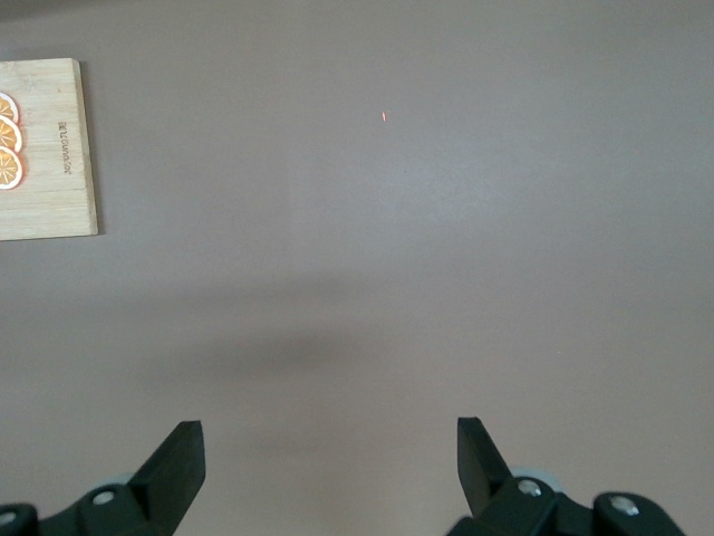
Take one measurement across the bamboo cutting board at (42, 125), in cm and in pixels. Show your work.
True size ≈ 23.5 cm
Edges: (39, 61), (49, 237)
Size in pixels = √((49 - 39)² + (237 - 61)²) = 176 px
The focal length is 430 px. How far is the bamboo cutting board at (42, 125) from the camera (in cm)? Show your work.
Depth = focal length × true size / size in pixels = 430 × 23.5 / 176 = 57.4 cm
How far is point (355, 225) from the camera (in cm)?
60.2
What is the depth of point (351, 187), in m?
0.597
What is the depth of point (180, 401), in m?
0.635
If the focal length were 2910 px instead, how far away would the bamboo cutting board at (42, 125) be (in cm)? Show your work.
Depth = focal length × true size / size in pixels = 2910 × 23.5 / 176 = 388.6 cm
